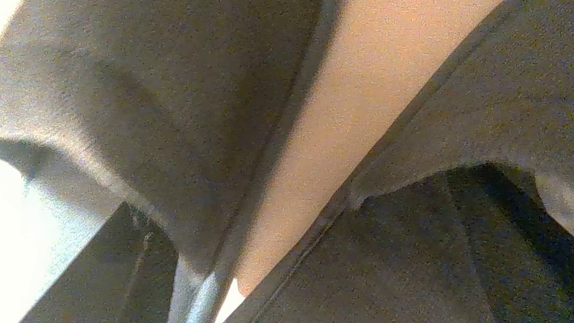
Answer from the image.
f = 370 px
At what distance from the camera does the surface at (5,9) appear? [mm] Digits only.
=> 157
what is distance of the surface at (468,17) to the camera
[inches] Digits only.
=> 4.7
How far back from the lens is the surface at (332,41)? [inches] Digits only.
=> 5.2
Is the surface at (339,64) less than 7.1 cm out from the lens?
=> nope
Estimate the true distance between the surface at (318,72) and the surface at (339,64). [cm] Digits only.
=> 0.8
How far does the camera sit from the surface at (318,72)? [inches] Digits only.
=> 5.3
